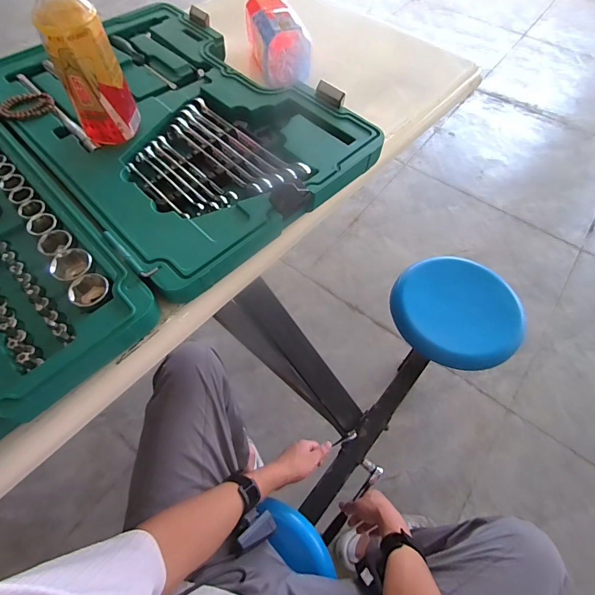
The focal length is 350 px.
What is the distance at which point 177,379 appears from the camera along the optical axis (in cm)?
61.0

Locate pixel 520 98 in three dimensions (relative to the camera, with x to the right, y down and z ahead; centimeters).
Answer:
(121.9, -109.5, 196.9)

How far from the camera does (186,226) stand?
1.355 ft

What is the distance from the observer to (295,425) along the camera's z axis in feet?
3.47

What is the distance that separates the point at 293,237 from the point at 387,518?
489 mm

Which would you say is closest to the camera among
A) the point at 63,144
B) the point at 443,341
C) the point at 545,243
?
the point at 63,144

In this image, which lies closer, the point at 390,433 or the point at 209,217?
the point at 209,217

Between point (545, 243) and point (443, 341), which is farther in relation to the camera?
point (545, 243)

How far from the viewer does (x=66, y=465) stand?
40.77 inches

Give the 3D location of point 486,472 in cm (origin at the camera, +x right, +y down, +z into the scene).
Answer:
(53.7, 49.7, 103.4)

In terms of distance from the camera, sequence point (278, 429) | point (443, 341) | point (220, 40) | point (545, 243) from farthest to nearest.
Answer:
point (545, 243) > point (278, 429) > point (443, 341) > point (220, 40)

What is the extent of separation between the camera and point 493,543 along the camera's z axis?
54.9 cm

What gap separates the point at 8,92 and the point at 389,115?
607 mm

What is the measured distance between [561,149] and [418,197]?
2.806ft

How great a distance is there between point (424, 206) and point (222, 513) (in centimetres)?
141.6

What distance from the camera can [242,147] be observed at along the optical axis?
49.3 centimetres

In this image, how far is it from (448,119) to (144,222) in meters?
1.93

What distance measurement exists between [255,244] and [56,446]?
0.971 ft

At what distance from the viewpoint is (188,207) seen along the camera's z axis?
44.3 centimetres

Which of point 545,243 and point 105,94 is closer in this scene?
point 105,94

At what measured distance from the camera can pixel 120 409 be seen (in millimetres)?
1066

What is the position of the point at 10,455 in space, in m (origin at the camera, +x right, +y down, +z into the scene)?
(-0.274, 0.151, 0.331)

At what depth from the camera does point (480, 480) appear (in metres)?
1.02
